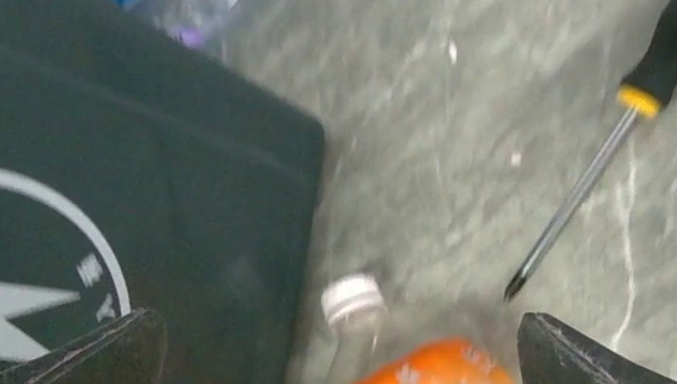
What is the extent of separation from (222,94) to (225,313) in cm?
9.8

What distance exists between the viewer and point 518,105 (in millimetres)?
304

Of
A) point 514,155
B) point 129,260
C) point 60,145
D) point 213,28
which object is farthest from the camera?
point 213,28

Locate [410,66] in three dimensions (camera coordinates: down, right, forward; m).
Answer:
(-0.066, 0.039, 0.342)

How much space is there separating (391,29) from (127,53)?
162 millimetres

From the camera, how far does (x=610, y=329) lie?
0.264 meters

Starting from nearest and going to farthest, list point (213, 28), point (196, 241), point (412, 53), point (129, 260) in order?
point (129, 260), point (196, 241), point (412, 53), point (213, 28)

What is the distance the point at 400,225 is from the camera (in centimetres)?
32.9

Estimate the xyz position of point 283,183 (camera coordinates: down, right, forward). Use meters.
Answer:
(-0.004, -0.027, 0.320)

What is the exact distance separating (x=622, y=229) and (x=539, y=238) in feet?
0.117

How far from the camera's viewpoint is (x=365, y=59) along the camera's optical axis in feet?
1.179

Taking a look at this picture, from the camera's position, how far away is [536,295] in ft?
0.932

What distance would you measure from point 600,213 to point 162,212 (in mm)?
186

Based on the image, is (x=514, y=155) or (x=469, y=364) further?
(x=514, y=155)

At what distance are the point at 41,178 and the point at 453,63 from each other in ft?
0.672

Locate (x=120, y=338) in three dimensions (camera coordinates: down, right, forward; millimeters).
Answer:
(29, -43, 125)

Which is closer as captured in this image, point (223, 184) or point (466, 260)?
point (223, 184)

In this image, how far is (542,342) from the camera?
0.413 ft

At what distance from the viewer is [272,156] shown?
1.020 ft

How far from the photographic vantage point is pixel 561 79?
0.294 m

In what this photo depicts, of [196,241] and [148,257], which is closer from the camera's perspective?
[148,257]

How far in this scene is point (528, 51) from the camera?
12.05 inches
